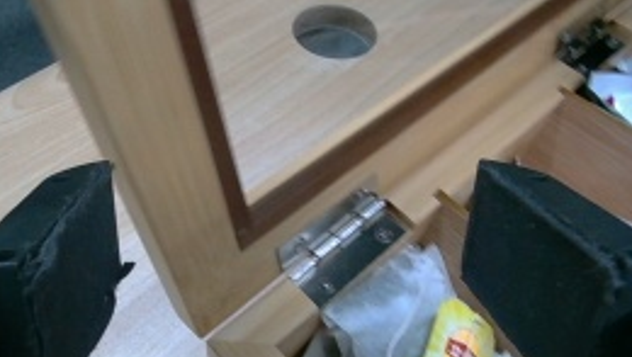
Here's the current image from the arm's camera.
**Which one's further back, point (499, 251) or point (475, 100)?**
It would be point (475, 100).

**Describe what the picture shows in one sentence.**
Two dark gripper fingers are in front of a hinged wooden box with a framed lid, with packets in its compartments and a wood-look tabletop with a round hole behind it.

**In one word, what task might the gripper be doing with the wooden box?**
Opening

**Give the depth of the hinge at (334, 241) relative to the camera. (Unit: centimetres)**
14.7 cm or so.

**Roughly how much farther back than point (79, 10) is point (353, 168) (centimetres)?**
Around 6.8 cm, I think.

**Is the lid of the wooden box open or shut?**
Open

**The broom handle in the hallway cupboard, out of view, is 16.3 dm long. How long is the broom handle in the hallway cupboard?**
The broom handle is 16.3 dm long.

